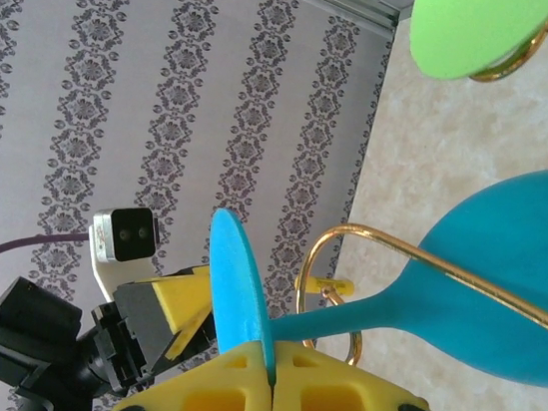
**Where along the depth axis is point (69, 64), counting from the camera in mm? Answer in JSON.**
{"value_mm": 579}

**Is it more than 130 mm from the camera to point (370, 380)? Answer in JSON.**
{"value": false}

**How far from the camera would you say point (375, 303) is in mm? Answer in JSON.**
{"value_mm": 122}

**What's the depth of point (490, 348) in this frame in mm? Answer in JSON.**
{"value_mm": 116}

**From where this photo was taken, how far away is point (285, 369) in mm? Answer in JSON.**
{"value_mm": 75}

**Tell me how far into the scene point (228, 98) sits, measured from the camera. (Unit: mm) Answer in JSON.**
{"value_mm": 680}

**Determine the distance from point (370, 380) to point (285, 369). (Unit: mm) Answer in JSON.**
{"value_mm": 16}

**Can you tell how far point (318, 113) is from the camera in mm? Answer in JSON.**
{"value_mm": 751}

